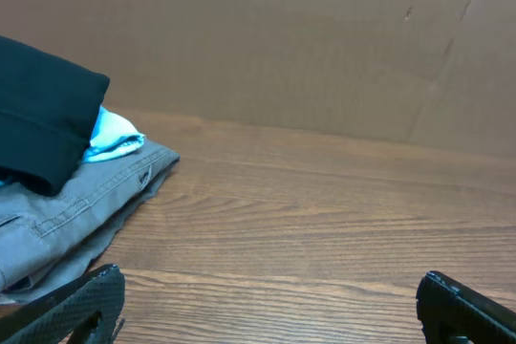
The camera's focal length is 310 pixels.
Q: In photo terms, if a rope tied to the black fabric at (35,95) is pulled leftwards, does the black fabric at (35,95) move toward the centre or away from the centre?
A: away from the centre
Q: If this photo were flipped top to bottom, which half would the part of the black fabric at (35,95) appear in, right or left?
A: left
